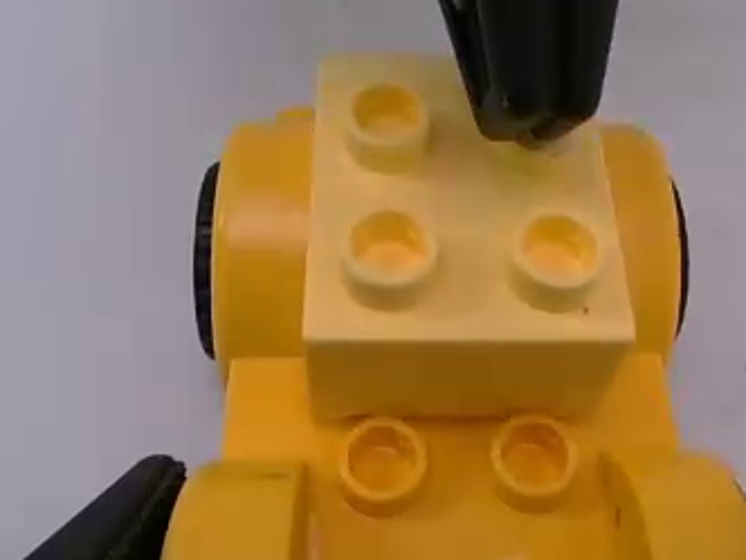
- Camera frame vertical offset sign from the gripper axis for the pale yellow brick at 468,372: Up.
